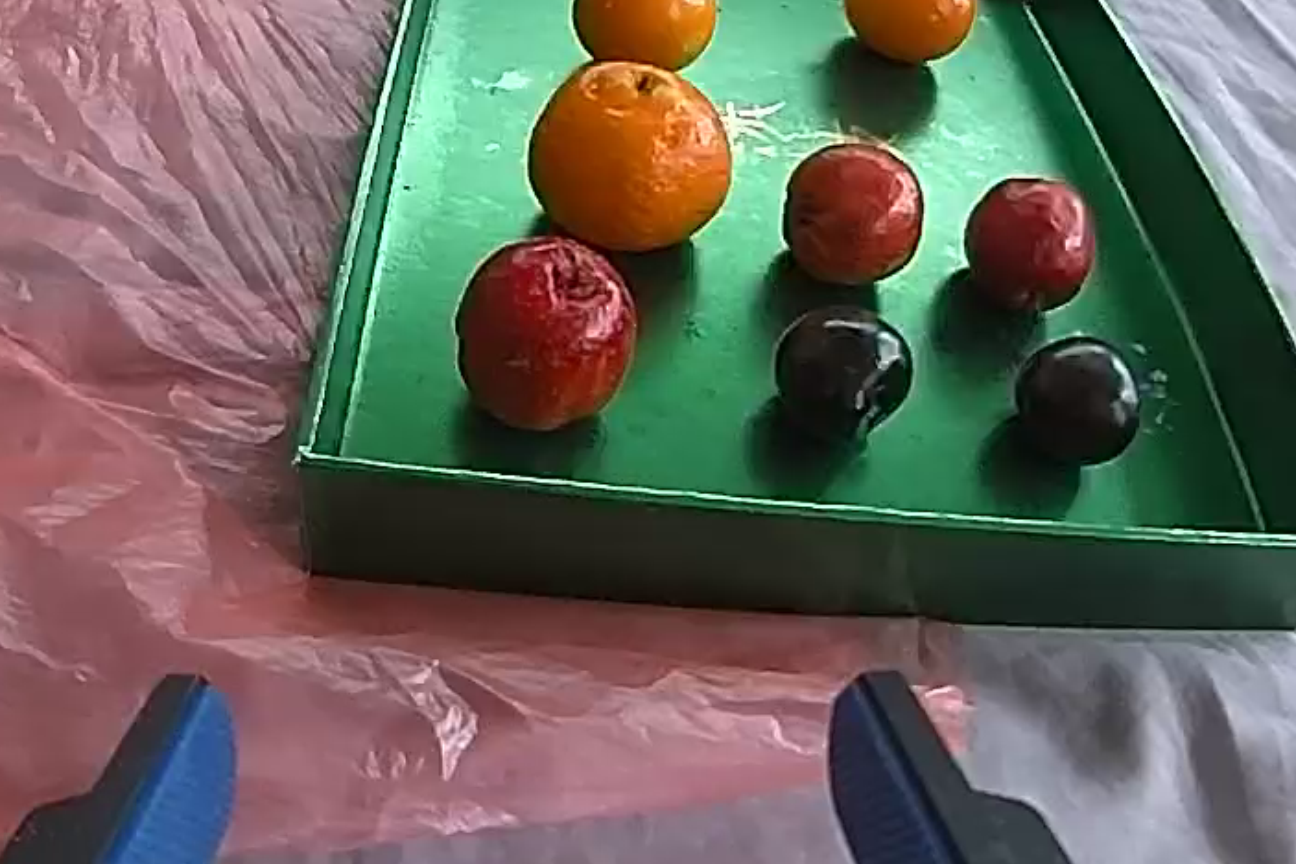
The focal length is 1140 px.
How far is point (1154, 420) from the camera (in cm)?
24.6
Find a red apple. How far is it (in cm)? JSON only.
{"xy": [1029, 236], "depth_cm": 24.7}
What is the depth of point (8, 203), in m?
0.247
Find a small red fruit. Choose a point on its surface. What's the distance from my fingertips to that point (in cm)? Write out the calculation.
Where the fingertips would meet: pixel (538, 710), depth ≈ 12.9 cm
Small red fruit: pixel (548, 319), depth ≈ 20.6 cm
Forward = object depth - fingertip depth = 20.6 - 12.9 = 7.7 cm
Right of the fingertips ≈ 0.2 cm
Down from the fingertips ≈ -5.1 cm
Distance = √(forward² + right² + down²) = √(7.7² + 0.2² + (-5.1)²) = 9.2 cm
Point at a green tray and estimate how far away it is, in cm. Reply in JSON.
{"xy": [1204, 494], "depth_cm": 23.3}
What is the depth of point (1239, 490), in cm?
23.5
